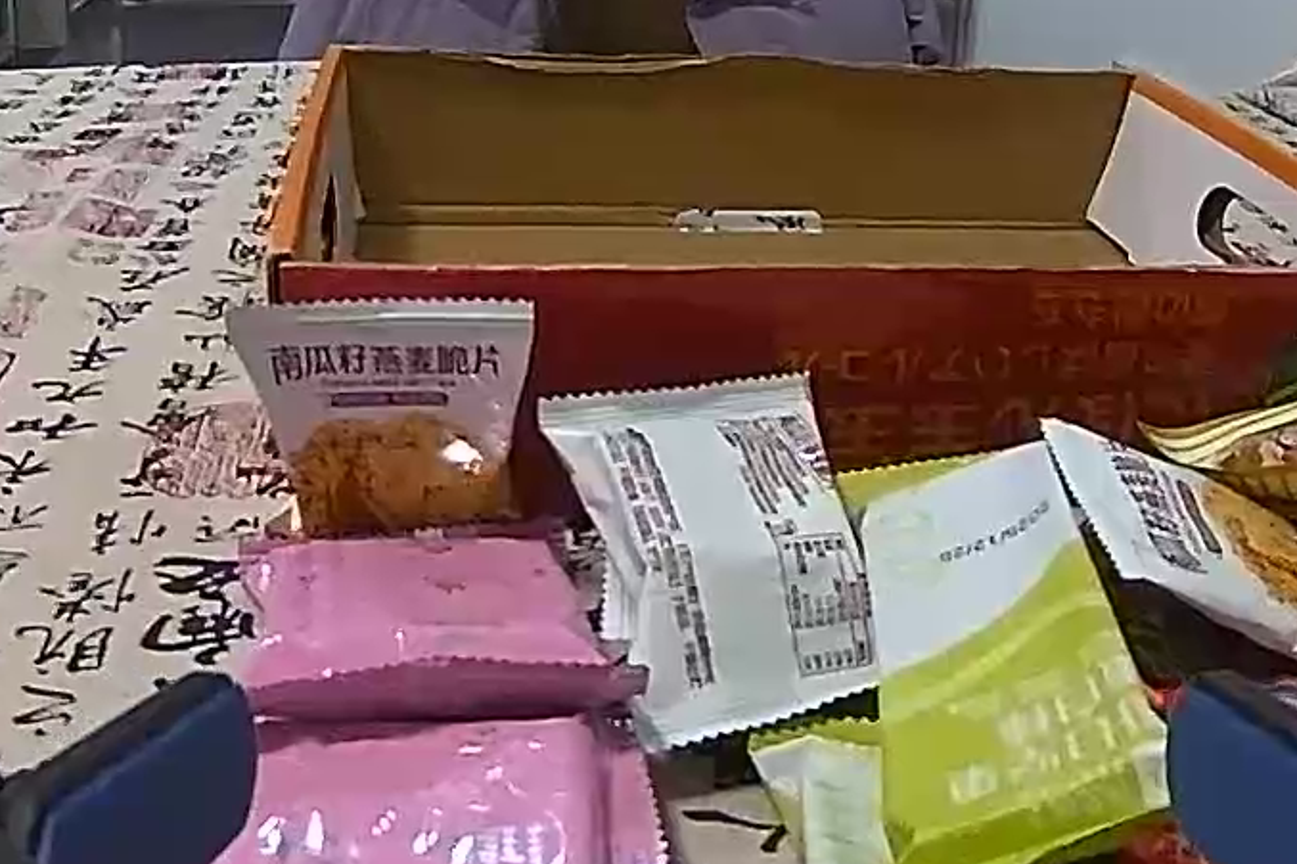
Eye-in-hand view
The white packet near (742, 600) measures 50 millimetres across.
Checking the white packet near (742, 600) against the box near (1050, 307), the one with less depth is the white packet.
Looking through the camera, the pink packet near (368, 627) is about 254 millimetres away.
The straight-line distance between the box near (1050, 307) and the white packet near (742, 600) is 121 millimetres.
